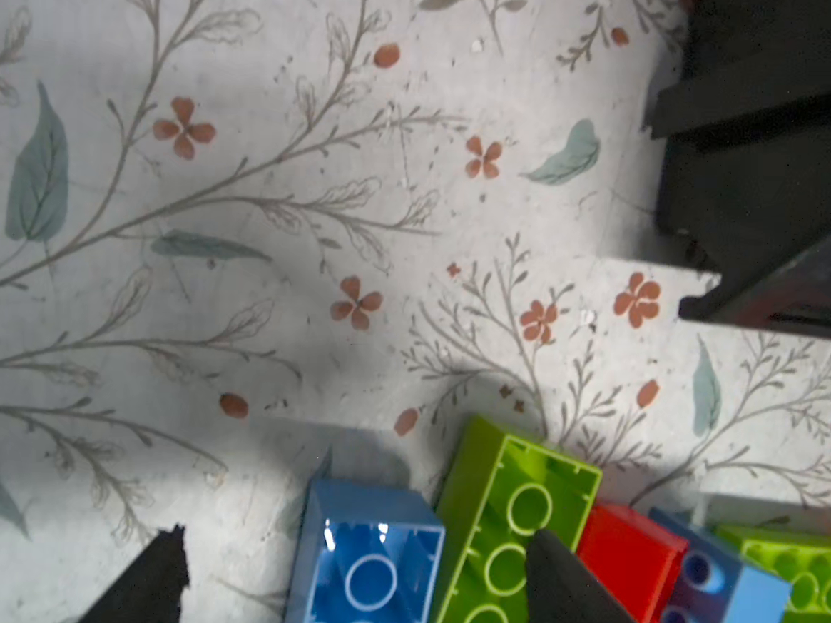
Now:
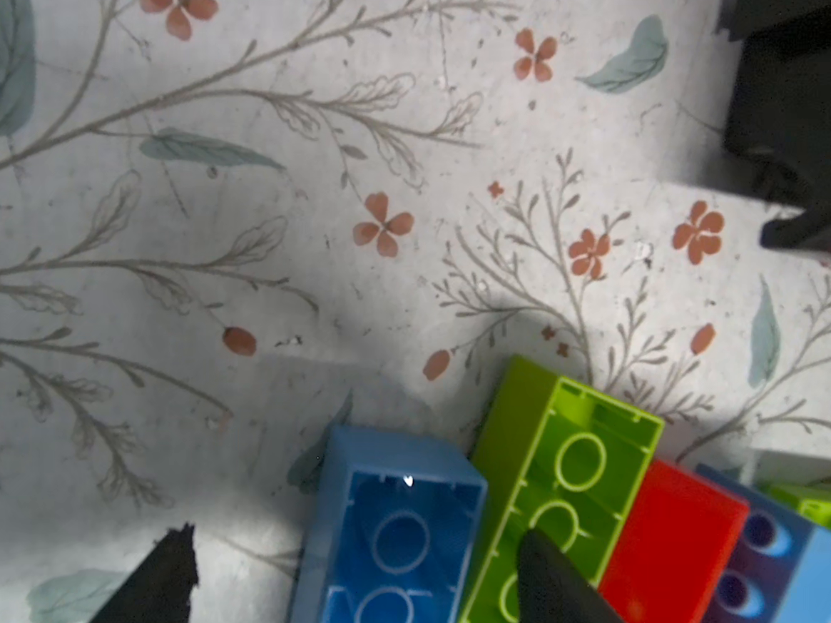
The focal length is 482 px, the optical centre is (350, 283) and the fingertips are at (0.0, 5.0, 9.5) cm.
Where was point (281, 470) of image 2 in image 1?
[269, 518]
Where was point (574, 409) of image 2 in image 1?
[525, 462]
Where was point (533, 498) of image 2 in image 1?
[489, 541]
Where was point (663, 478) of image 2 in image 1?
[605, 522]
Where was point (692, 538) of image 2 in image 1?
[630, 577]
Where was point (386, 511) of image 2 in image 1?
[357, 554]
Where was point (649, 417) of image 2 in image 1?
[589, 468]
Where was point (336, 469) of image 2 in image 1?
[315, 518]
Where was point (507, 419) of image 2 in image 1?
[466, 472]
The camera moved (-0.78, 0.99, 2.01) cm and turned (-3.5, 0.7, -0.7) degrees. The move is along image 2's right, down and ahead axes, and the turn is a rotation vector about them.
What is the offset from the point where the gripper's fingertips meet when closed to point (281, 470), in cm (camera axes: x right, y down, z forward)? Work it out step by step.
In image 1: (269, 518)
Lens distortion: small
Corrected for the turn = (269, 518) rotated by (3.5, -0.7, 0.7) degrees = (263, 482)
Parallax in x = 263 - 281 = -18 px
Pixels from centre = 263 - 350 = -87 px
Depth = (focal length · move right - pixels from centre · move ahead) / parallax = (482 · (-0.78) - (-87) · 2.01) / (-18) = (-375.96 - (-174.87)) / (-18) = -201.09 / (-18) = 11.2 cm
Right of the camera ≈ -1.6 cm
Down from the camera ≈ 4.1 cm
From the fingertips = (right, down, depth) - fingertips = (-1.6, 4.1, 11.2) - (0.0, 5.0, 9.5) = (-1.6, -0.9, 1.7) cm
Between the fingers? no
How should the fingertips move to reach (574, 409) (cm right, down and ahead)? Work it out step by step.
In image 1: (525, 462)
Lens distortion: small
Corrected for the turn = (525, 462) rotated by (3.5, -0.7, 0.7) degrees = (513, 431)
Parallax in x = 513 - 574 = -61 px
Pixels from centre = 513 - 350 = 163 px
Depth = (focal length · move right - pixels from centre · move ahead) / parallax = (482 · (-0.78) - 163 · 2.01) / (-61) = (-375.96 - 327.63) / (-61) = -703.59 / (-61) = 11.5 cm
Right of the camera ≈ 5.4 cm
Down from the camera ≈ 2.8 cm
From the fingertips = (right, down, depth) - fingertips = (5.4, 2.8, 11.5) - (0.0, 5.0, 9.5) = (5.4, -2.2, 2.0) cm
Between the fingers? no
